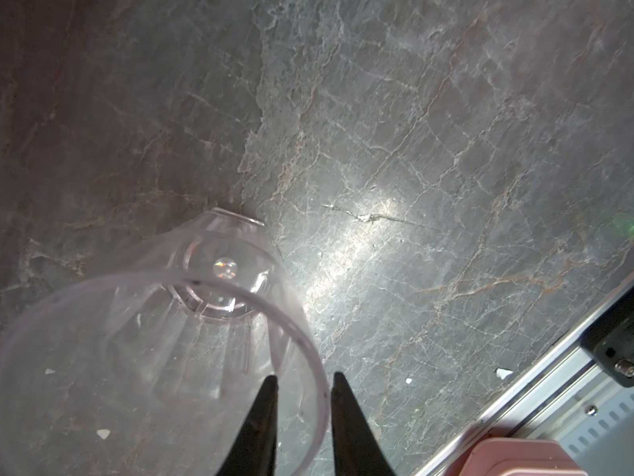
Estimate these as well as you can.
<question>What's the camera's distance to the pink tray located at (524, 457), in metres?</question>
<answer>0.216 metres</answer>
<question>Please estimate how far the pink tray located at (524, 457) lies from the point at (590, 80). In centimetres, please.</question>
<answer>24.7 centimetres</answer>
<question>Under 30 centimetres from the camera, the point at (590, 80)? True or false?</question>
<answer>true</answer>
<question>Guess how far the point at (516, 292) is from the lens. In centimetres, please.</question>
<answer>19.3 centimetres</answer>
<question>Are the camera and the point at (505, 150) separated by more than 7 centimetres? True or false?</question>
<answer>true</answer>
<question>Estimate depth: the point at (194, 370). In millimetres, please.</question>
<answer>168 millimetres</answer>
